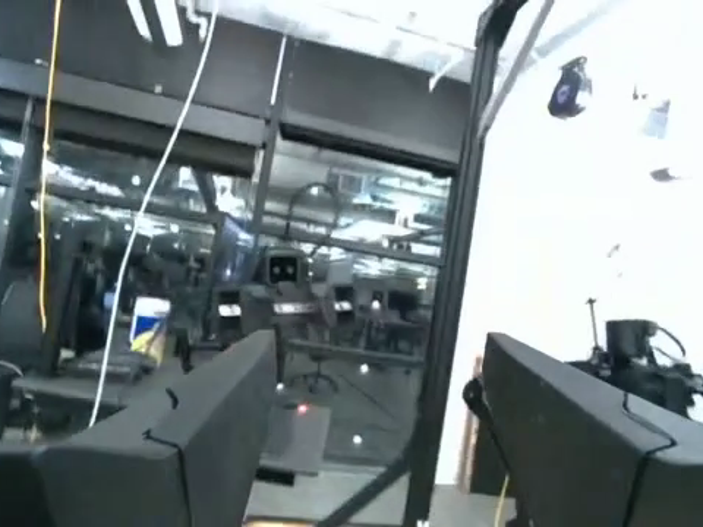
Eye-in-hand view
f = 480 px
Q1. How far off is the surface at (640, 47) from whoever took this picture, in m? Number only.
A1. 3.02

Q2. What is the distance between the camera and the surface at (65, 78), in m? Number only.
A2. 3.07

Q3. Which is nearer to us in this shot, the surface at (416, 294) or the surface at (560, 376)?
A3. surface at (560, 376)

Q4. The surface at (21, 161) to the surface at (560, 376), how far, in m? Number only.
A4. 3.82

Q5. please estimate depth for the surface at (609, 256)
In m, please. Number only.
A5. 3.44

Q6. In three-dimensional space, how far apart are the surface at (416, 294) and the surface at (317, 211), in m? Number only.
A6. 1.07

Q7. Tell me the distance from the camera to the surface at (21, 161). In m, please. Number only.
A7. 3.08

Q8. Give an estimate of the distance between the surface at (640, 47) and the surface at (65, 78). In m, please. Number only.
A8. 3.72

